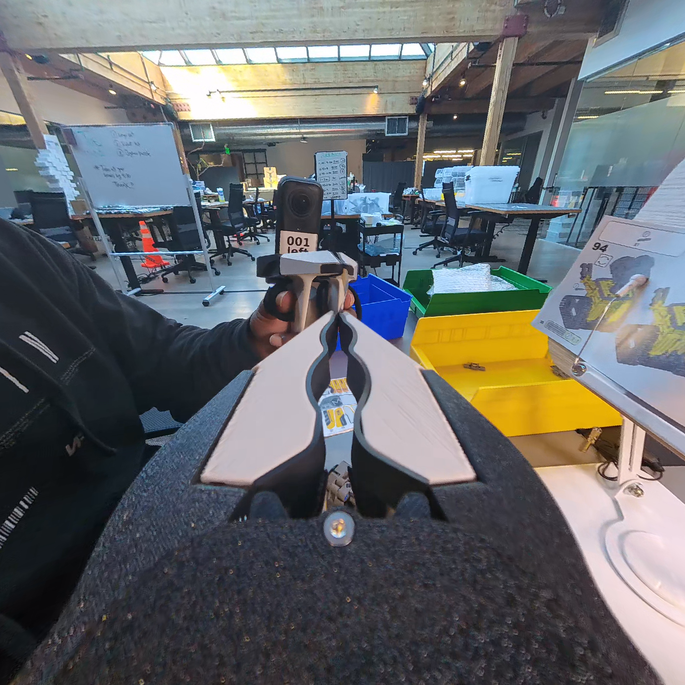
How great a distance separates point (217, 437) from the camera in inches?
2.86

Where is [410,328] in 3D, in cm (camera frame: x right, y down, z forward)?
(17.0, -3.6, 71.5)

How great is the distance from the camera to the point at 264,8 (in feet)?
12.83

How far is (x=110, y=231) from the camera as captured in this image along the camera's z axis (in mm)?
2980

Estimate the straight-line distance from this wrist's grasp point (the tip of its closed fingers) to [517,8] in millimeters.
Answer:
6243

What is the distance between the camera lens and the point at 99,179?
2501mm

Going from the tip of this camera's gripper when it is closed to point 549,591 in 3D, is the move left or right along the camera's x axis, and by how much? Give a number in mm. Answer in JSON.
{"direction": "right", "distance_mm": 32}

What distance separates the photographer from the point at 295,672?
0.122 ft

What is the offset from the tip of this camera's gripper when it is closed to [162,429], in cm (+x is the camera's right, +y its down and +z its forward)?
(-30.1, 16.0, 32.8)

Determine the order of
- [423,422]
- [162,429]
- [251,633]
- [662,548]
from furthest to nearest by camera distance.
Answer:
[162,429] > [662,548] > [423,422] > [251,633]

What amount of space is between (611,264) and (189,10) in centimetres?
616.3

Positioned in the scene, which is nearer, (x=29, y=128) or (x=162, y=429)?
(x=162, y=429)

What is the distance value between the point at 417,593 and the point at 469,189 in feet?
15.27

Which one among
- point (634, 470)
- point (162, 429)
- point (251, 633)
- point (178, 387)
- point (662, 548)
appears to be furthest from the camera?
point (162, 429)

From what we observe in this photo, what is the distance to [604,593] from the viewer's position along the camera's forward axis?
0.24 meters

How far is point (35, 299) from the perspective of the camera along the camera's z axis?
0.883 ft

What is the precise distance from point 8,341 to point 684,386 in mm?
504

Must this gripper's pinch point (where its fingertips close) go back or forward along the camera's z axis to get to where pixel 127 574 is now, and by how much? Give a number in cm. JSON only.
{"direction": "back", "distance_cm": 10.4}

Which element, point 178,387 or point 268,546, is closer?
point 268,546

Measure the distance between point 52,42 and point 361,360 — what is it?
6878 millimetres

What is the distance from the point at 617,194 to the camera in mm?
4298

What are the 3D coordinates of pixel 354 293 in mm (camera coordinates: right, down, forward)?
(12, -48, 282)

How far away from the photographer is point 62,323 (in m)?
0.28

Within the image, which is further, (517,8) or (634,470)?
(517,8)

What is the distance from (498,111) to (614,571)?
5.87 meters

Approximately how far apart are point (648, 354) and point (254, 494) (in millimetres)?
296

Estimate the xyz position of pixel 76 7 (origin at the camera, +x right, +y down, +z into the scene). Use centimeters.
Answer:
(-351.8, -442.3, 379.6)
